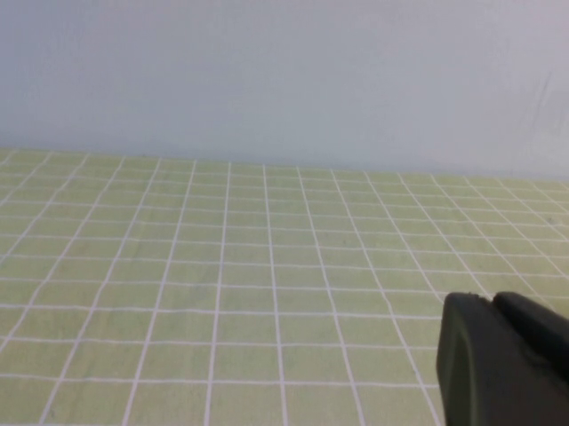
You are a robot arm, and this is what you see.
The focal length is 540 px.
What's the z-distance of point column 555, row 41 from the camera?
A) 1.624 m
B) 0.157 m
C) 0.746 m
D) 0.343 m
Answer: C)
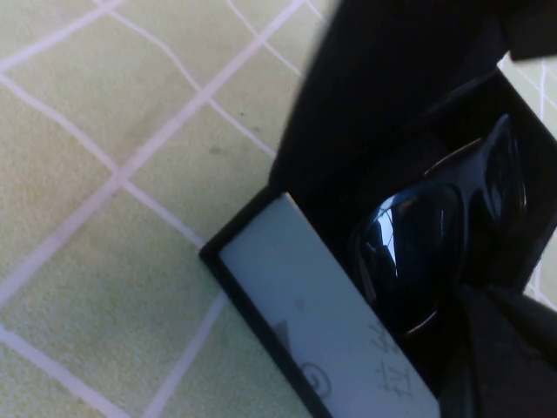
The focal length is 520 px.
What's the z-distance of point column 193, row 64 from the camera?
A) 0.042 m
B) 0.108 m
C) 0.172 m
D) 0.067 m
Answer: C)
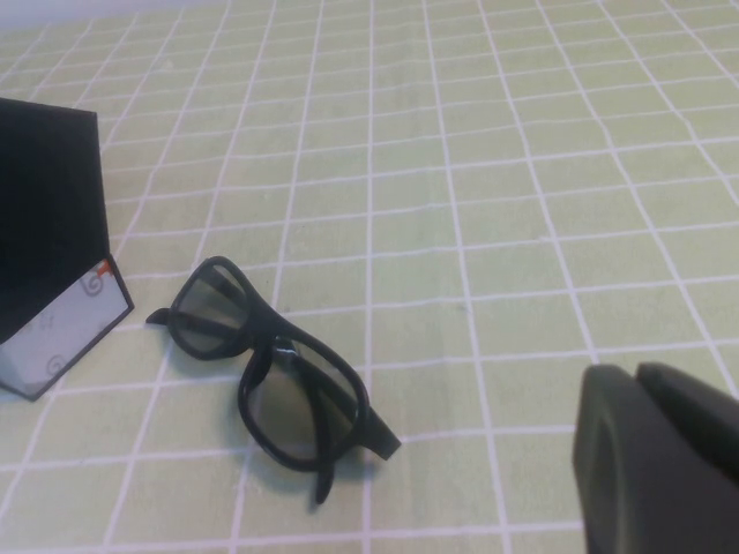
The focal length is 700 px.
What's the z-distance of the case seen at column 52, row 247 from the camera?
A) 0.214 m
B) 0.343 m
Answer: B)
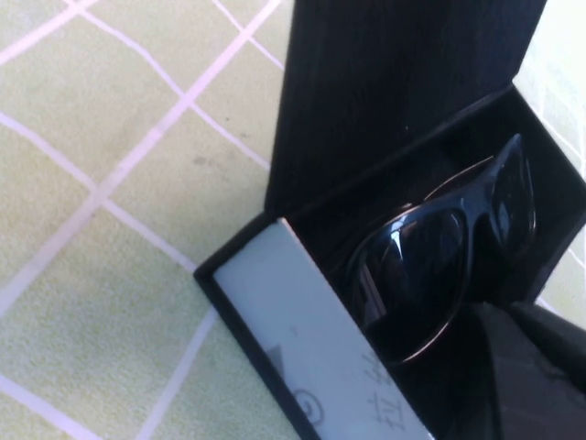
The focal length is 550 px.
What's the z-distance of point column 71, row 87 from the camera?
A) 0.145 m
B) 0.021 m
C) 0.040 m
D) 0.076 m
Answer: A)
